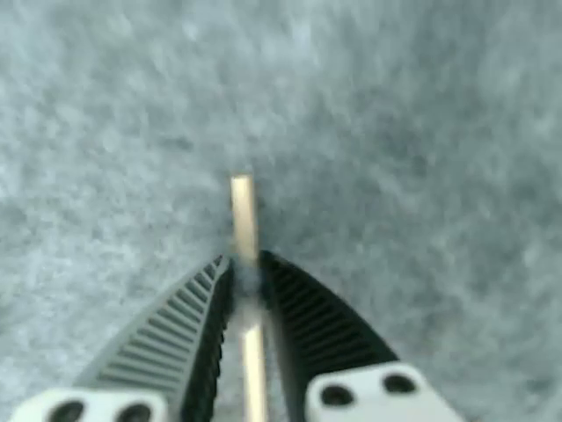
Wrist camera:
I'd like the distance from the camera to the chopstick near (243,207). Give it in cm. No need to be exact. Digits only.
11
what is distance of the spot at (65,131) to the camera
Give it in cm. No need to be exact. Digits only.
10
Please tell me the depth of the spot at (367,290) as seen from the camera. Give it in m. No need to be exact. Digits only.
0.12
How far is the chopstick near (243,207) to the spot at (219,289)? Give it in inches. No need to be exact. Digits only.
1
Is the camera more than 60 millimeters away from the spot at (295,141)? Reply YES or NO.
YES
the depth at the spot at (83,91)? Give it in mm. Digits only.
95
